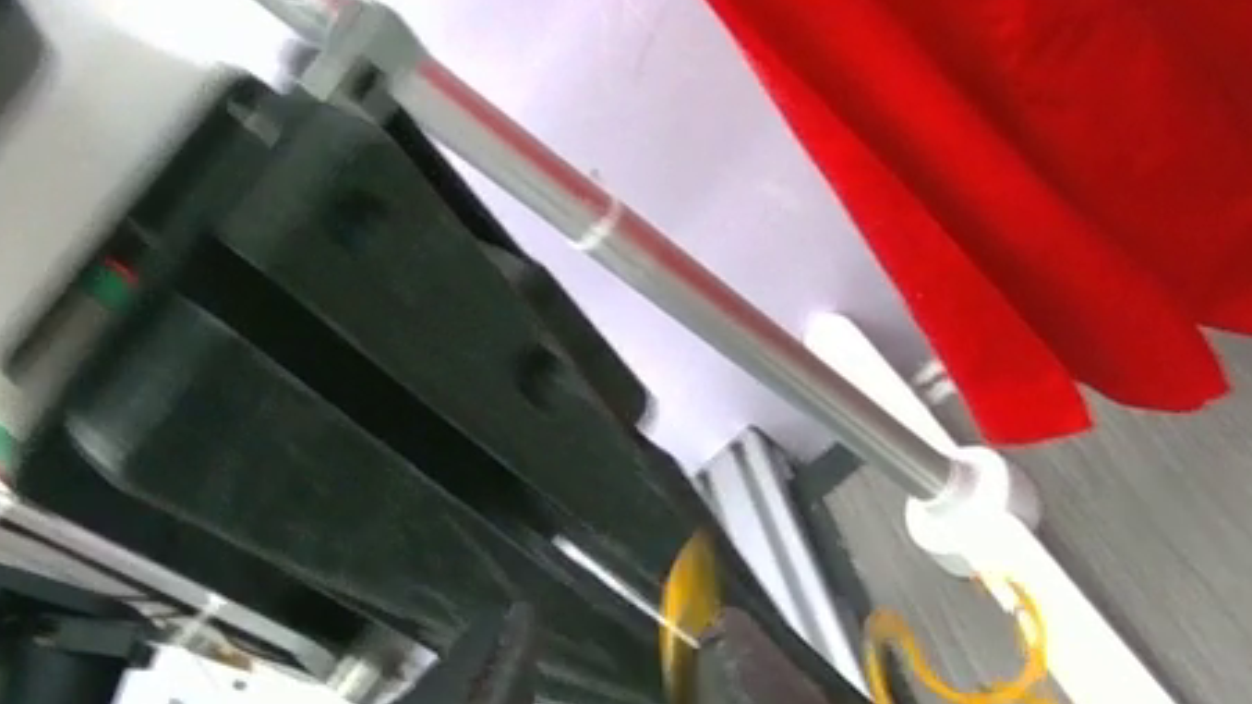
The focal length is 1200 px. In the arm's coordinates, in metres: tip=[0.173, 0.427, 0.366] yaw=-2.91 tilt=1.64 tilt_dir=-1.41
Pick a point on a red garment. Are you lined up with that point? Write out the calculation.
Red garment: at (1067, 6)
Going straight down, the gripper lands at: (609, 631)
Gap right in the image: about 0.076 m
Gap up in the image: about 0.262 m
Image right, in the arm's axes = (cos(yaw), sin(yaw)) = (cos(-2.91), sin(-2.91)) = (-0.973, -0.230)
Image up, in the arm's axes = (-sin(yaw), cos(yaw)) = (0.230, -0.973)
Move = gap right * image right + gap up * image up = 0.076 * (-0.973, -0.230) + 0.262 * (0.230, -0.973) = (-0.014, -0.272) m
Goal = tip + move = (0.173, 0.427) + (-0.014, -0.272) = (0.159, 0.155) m
Length of the move = sqrt((-0.014)^2 + (-0.272)^2) = 0.272 m
Lined up (within 0.02 m)? 0.272 >= 0.02, so no
